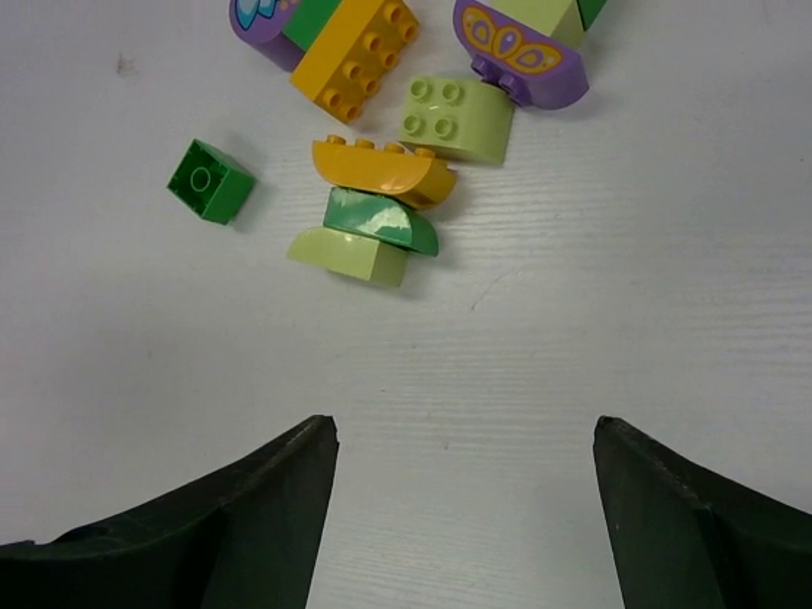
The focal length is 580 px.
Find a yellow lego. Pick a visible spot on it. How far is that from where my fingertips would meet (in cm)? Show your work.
Where the fingertips would meet: at (462, 429), depth ~ 14.9 cm
Yellow lego: at (365, 35), depth ~ 26.4 cm
Forward = object depth - fingertip depth = 26.4 - 14.9 = 11.5 cm
Right of the fingertips ~ -4.5 cm
Down from the fingertips ~ -16.5 cm
Distance = sqrt(forward**2 + right**2 + down**2) = sqrt(11.5**2 + (-4.5)**2 + (-16.5)**2) = 20.6 cm
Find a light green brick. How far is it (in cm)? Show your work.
Pixel: (456, 117)
Edge pixels: (406, 109), (510, 128)
Apparent span = sqrt((510 - 406)**2 + (128 - 109)**2) = 106 px
True span ~ 4.9 cm
Distance from the camera = focal length * true span / apparent span = 580 * 4.9 / 106 = 26.8 cm
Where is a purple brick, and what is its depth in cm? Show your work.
Pixel: (541, 72)
Edge pixels: (454, 30), (581, 96)
Apparent span = sqrt((581 - 454)**2 + (96 - 30)**2) = 143 px
True span ~ 6.2 cm
Distance from the camera = focal length * true span / apparent span = 580 * 6.2 / 143 = 25.1 cm
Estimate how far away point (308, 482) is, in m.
0.13
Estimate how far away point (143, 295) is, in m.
0.34
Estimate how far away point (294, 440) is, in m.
0.12
